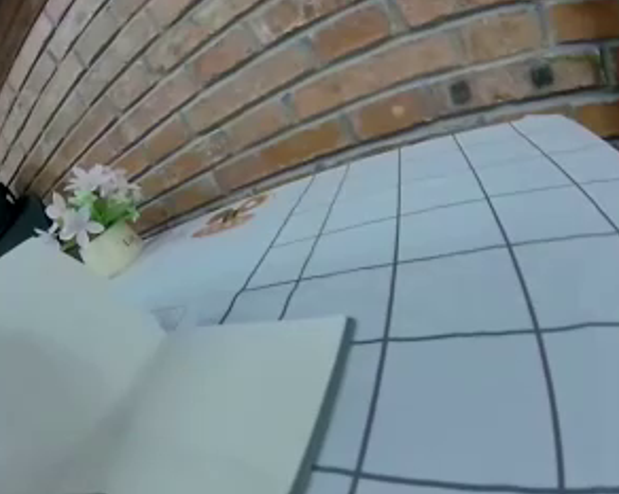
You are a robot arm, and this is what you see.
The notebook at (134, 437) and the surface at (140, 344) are nine centimetres apart.
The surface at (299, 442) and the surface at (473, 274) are thirteen centimetres apart.
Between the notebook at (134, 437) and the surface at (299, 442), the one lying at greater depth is the notebook at (134, 437).
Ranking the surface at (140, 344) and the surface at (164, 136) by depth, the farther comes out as the surface at (164, 136).
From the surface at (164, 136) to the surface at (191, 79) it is thirteen centimetres.
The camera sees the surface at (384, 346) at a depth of sixteen centimetres.
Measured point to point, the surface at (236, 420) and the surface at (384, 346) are eight centimetres apart.
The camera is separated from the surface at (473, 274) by eighteen centimetres.
